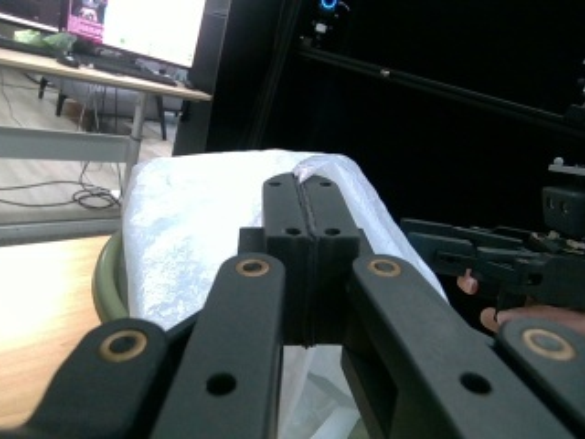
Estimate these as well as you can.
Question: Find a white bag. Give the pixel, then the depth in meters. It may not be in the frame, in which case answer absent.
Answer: <187, 220>, 0.18 meters

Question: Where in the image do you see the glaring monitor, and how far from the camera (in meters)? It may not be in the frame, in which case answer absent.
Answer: <150, 28>, 1.77 meters

